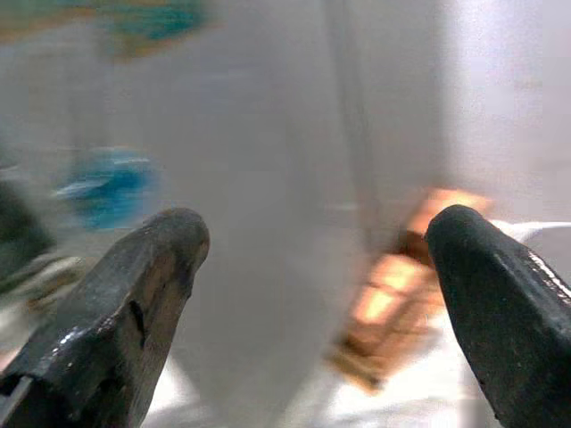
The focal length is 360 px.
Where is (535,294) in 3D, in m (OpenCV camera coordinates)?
(0.043, 0.014, 0.061)

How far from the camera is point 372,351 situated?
0.792 m

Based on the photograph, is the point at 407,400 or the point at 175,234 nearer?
the point at 175,234

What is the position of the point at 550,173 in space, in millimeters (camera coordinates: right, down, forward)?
(610, -83, 811)

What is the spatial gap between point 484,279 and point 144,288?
67 mm

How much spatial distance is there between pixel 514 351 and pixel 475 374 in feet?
0.056

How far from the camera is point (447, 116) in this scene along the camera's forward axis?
88.1 centimetres

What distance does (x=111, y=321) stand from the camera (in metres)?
0.057

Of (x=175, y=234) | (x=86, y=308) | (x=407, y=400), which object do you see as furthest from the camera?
(x=407, y=400)

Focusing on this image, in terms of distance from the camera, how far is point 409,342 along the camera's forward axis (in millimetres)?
861

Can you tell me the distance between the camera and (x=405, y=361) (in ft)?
2.769

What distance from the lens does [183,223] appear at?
0.285 ft

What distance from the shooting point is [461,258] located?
81 mm

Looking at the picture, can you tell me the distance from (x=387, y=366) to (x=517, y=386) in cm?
84.7

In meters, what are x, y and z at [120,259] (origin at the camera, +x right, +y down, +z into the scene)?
(-0.031, 0.010, 0.068)

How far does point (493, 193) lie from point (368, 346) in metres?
0.507

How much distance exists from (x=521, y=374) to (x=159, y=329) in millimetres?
67

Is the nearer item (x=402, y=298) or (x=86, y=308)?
(x=86, y=308)

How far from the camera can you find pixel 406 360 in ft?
2.772

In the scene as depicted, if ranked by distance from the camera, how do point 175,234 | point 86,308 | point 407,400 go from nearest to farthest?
point 86,308 < point 175,234 < point 407,400

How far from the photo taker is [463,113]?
859 millimetres

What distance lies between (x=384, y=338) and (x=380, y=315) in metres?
0.067

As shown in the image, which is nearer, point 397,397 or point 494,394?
point 494,394
